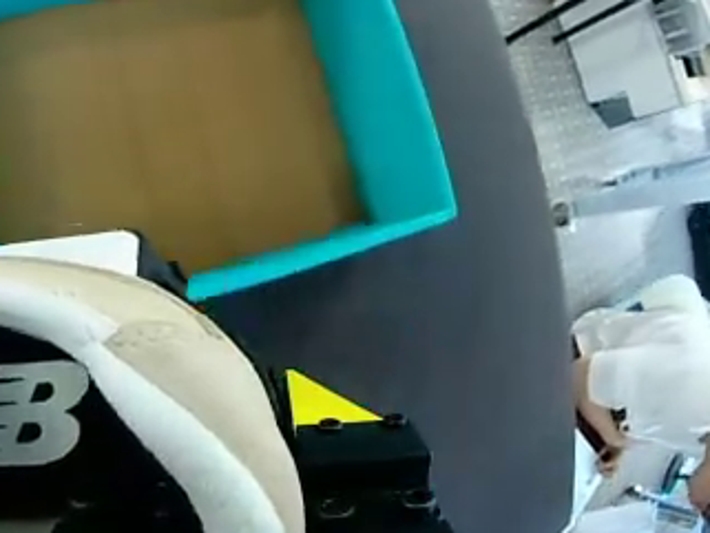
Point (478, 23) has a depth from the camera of 578 mm.
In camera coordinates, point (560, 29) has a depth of 1896 mm.
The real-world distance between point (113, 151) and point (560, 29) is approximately 2215 mm.
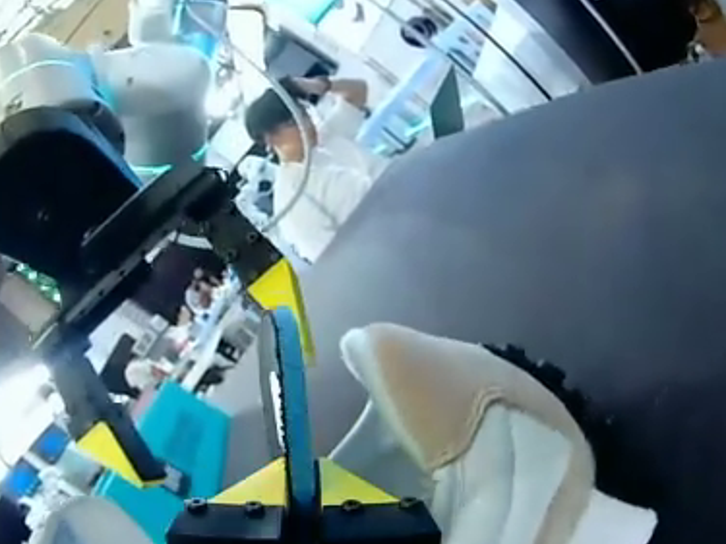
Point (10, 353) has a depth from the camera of 4544 mm.
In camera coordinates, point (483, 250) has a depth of 348 mm.
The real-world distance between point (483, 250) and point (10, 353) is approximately 7060 mm.
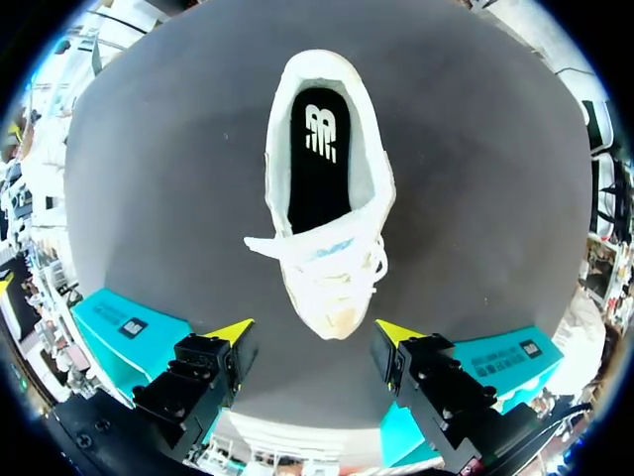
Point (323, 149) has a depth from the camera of 186 mm.
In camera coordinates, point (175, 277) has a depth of 291 mm.
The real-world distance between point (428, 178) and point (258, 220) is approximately 216 mm.
